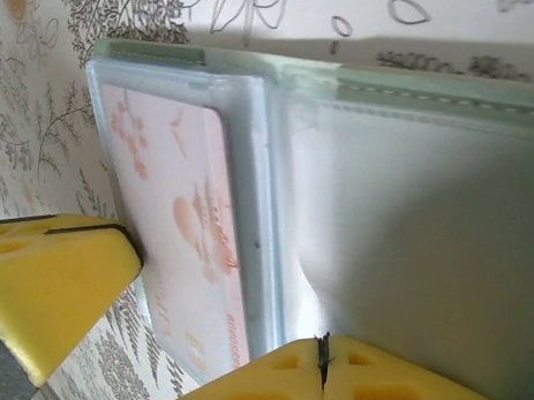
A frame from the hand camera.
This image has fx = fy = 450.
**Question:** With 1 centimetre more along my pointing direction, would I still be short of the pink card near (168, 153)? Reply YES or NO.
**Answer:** YES.

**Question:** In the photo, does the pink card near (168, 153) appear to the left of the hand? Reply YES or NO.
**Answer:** YES.

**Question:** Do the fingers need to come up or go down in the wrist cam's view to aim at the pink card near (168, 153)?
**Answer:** Up.

